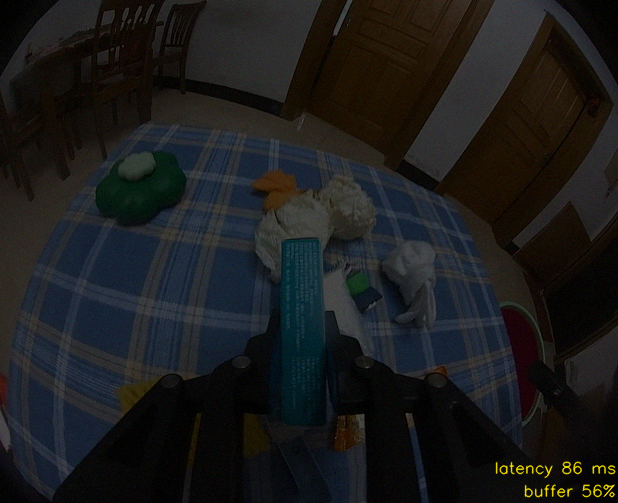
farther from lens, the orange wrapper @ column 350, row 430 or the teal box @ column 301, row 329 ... The orange wrapper
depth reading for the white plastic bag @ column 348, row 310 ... 16cm
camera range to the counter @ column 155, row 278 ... 15cm
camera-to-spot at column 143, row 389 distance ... 10cm
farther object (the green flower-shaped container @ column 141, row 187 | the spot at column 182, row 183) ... The spot at column 182, row 183
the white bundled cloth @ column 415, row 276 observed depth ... 19cm
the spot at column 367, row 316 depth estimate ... 19cm
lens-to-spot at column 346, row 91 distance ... 157cm
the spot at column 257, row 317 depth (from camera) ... 16cm
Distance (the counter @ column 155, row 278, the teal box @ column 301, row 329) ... 13cm
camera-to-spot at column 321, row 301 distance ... 11cm
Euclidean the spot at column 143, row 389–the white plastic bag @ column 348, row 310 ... 15cm
